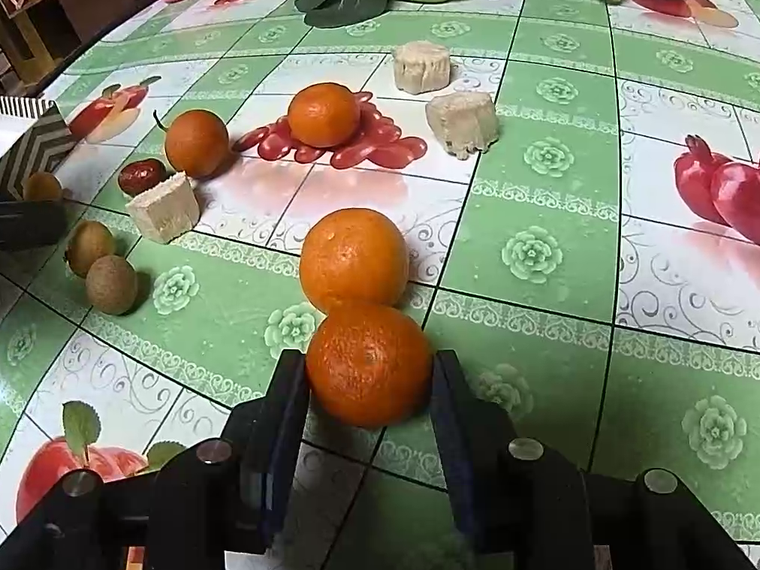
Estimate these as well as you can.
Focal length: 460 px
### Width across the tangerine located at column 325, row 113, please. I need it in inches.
1.3 inches

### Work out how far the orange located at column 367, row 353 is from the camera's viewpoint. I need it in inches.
4.3 inches

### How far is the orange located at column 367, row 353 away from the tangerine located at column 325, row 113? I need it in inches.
4.5 inches

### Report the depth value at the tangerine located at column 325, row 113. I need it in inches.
7.4 inches

